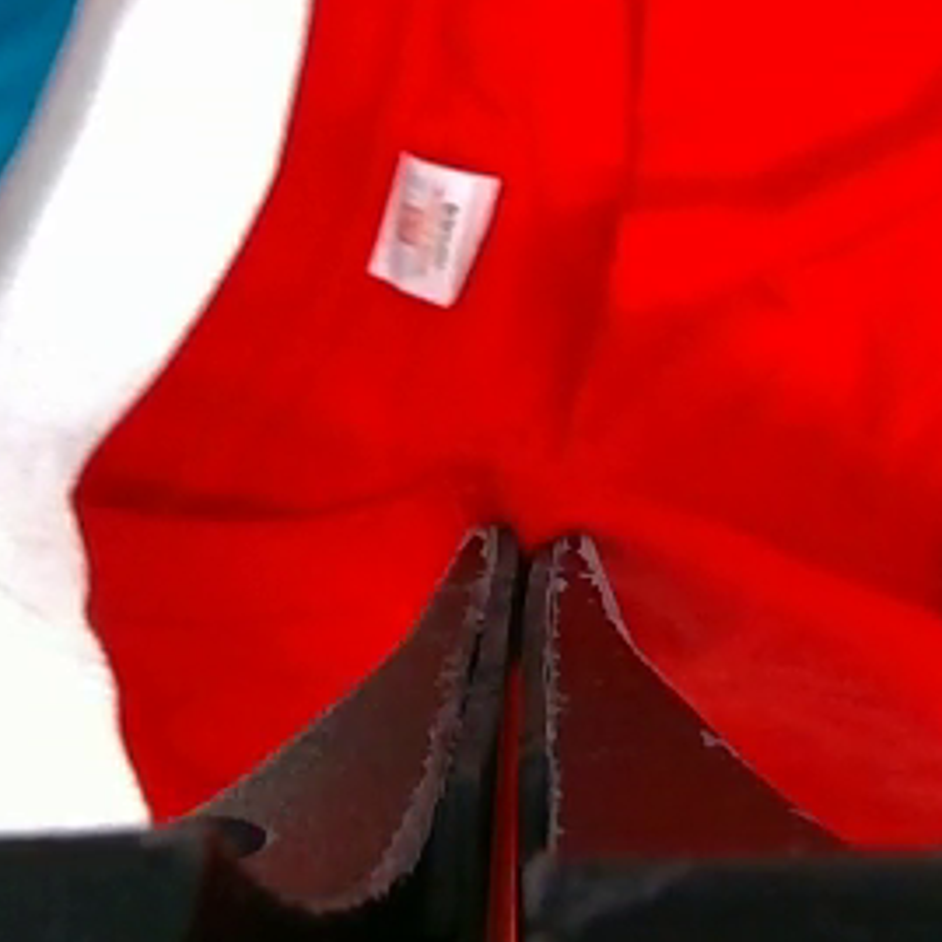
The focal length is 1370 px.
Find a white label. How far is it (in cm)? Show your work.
Location: (439, 222)
Edges: (410, 296), (453, 167)
Size in the image = √((453 − 410)² + (296 − 167)²) = 136 px
True size ≈ 2.6 cm
Distance = focal length × true size / size in the image = 1370 × 2.6 / 136 = 26.2 cm
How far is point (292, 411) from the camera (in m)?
0.27
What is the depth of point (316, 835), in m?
0.07
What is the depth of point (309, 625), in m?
0.26
